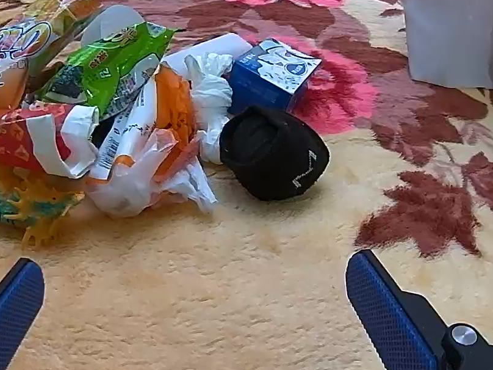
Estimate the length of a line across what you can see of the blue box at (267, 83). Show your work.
Actual size ≈ 5.5 cm
Edge pixels: (231, 67), (296, 96)
Size in pixels = √((296 − 231)² + (96 − 67)²) = 71 px
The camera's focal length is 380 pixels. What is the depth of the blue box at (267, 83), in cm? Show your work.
Distance = focal length × actual size / size in pixels = 380 × 5.5 / 71 = 29.4 cm
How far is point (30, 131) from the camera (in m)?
0.18
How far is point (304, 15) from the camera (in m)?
0.48
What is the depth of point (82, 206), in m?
0.22
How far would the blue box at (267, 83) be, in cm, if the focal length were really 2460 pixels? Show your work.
Distance = focal length × actual size / size in pixels = 2460 × 5.5 / 71 = 190.6 cm
